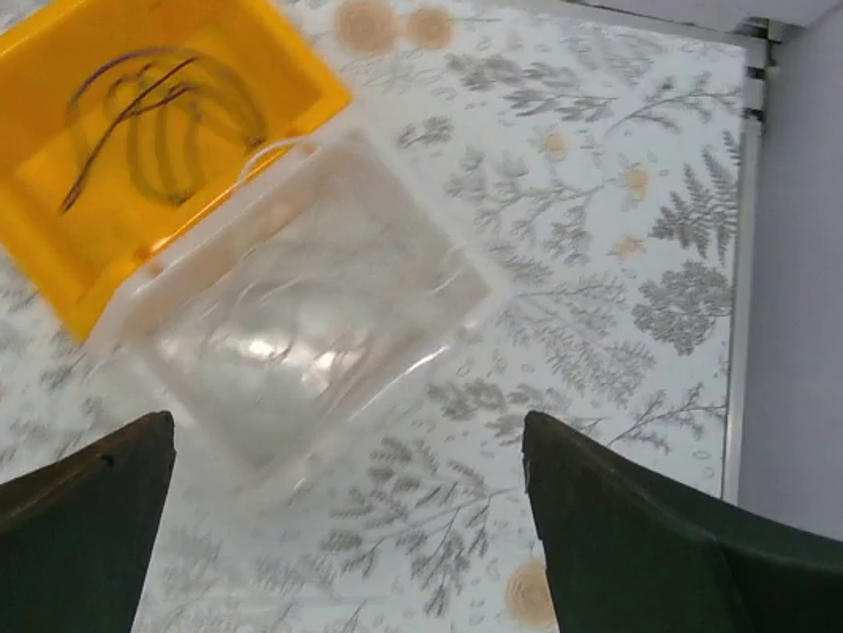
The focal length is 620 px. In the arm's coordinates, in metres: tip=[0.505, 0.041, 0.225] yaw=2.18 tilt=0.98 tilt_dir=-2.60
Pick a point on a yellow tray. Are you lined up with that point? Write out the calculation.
Yellow tray: pixel (8, 141)
Going straight down, the gripper lands at: (315, 418)
Error right in the image ≈ -0.164 m
Error up in the image ≈ 0.145 m
Image right, in the arm's axes = (cos(yaw), sin(yaw)) = (cos(2.18), sin(2.18)) = (-0.572, 0.820)
Image up, in the arm's axes = (-sin(yaw), cos(yaw)) = (-0.820, -0.572)
Move = error right × image right + error up × image up = -0.164 × (-0.572, 0.820) + 0.145 × (-0.820, -0.572) = (-0.025, -0.217) m
Goal = tip + move = (0.505, 0.041) + (-0.025, -0.217) = (0.480, -0.176) m
Length of the move = √((-0.025)² + (-0.217)²) = 0.218 m
Lined up (within 0.02 m)? 0.218 ≥ 0.02, so no
